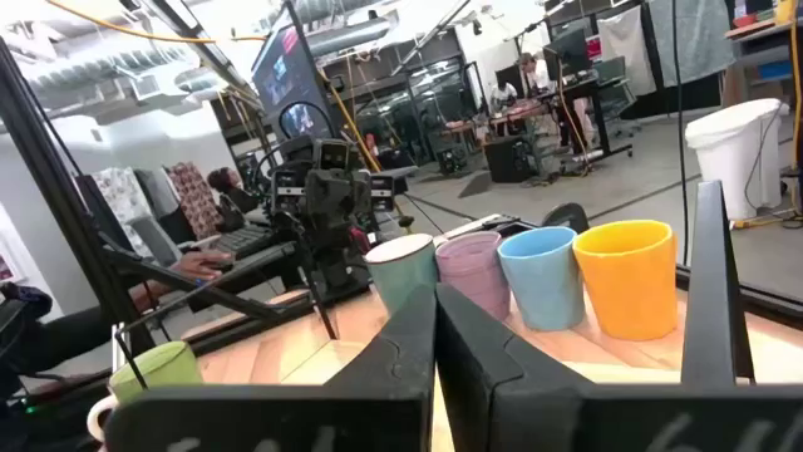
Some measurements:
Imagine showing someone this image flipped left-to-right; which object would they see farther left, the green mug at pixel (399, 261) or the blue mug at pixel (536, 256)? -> the blue mug
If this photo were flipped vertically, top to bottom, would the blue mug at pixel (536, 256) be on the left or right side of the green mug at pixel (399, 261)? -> right
